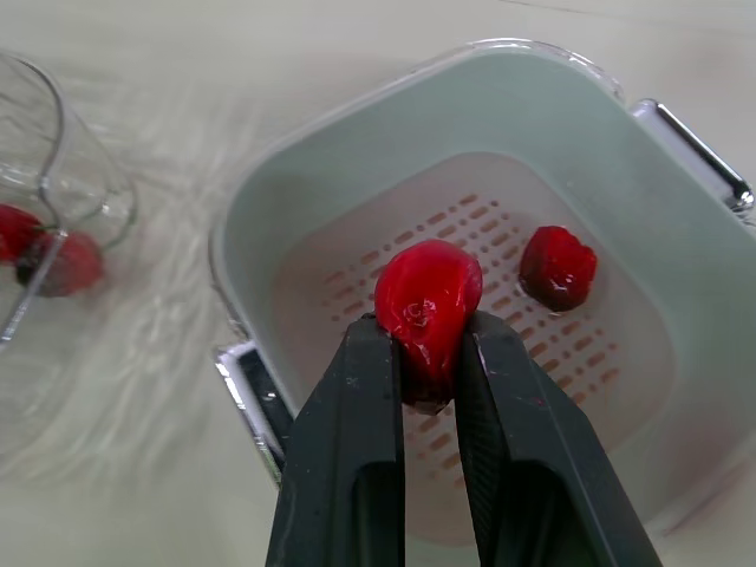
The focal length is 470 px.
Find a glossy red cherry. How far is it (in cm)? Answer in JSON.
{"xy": [428, 301], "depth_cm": 8.2}
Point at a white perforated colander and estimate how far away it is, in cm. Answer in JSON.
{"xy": [496, 219], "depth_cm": 20.0}
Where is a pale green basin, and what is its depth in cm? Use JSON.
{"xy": [343, 189], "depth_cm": 18.5}
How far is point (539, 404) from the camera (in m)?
0.064
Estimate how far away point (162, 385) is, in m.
0.195
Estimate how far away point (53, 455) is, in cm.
18.6
